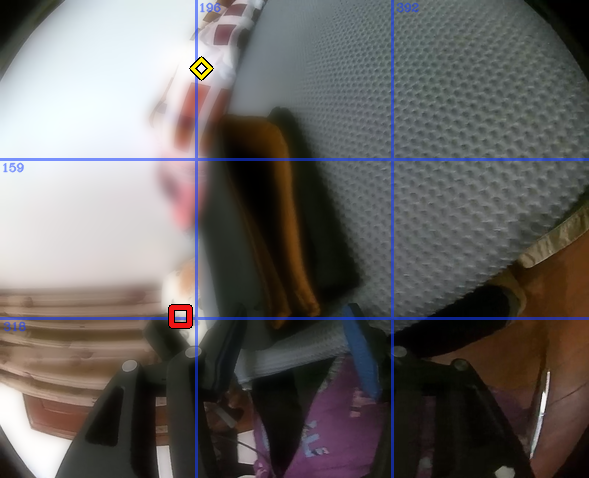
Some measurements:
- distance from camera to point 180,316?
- 90.8 centimeters
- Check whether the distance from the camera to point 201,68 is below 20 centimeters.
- no
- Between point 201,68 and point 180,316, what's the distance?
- 95.2 centimeters
